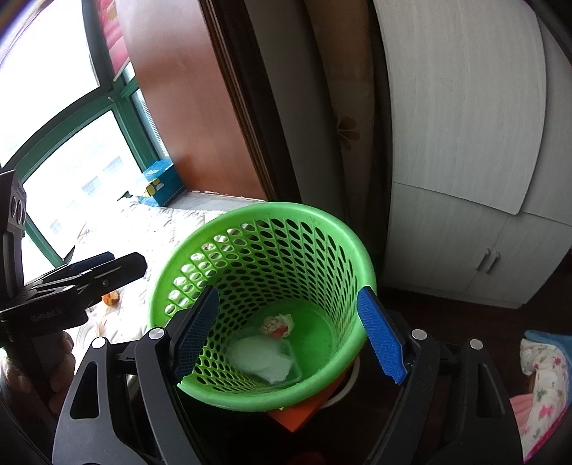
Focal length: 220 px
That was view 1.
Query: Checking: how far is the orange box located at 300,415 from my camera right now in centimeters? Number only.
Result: 35
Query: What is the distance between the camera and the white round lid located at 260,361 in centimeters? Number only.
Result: 33
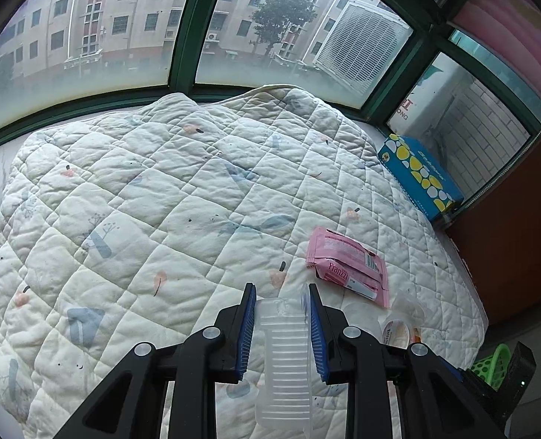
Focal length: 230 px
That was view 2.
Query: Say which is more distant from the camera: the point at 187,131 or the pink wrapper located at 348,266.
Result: point at 187,131
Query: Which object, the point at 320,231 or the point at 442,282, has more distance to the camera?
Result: point at 442,282
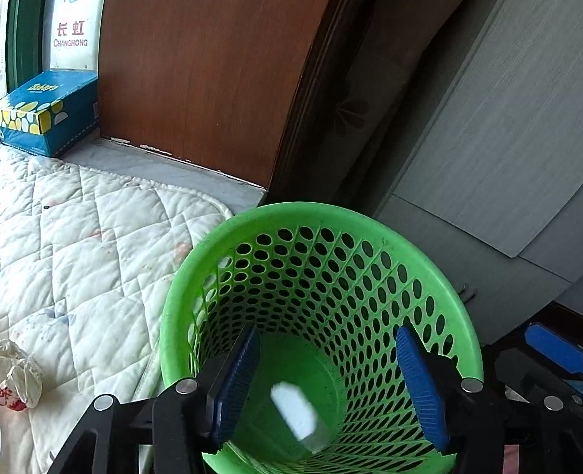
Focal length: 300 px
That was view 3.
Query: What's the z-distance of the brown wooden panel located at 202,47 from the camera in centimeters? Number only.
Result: 27
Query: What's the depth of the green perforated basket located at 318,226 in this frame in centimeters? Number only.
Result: 30
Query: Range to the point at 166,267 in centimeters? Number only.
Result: 26
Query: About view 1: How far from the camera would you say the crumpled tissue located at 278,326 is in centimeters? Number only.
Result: 39
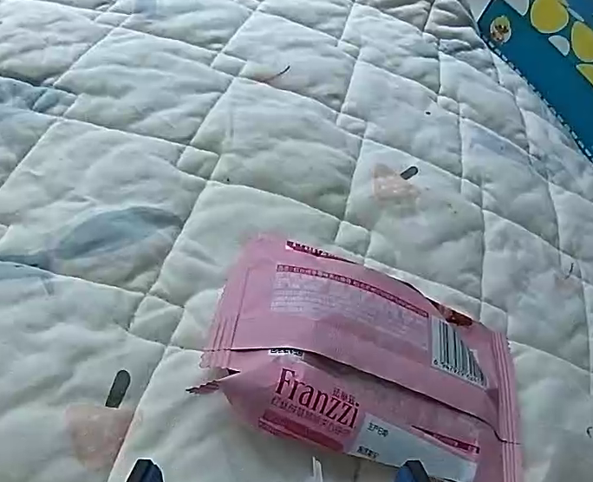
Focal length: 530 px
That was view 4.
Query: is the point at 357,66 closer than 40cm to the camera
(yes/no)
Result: Yes.
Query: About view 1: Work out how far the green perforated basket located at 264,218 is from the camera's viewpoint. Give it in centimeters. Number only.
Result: 33
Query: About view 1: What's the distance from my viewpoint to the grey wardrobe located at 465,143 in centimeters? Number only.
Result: 32
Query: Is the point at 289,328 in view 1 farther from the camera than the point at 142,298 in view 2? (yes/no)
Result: Yes.
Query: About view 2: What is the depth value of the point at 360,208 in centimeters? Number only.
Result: 37
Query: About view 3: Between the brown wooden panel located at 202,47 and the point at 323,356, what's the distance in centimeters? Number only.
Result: 44
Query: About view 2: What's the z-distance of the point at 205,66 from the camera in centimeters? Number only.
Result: 40
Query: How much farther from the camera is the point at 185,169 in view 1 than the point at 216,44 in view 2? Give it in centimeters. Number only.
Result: 14
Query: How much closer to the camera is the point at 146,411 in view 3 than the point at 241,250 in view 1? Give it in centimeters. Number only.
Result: 29
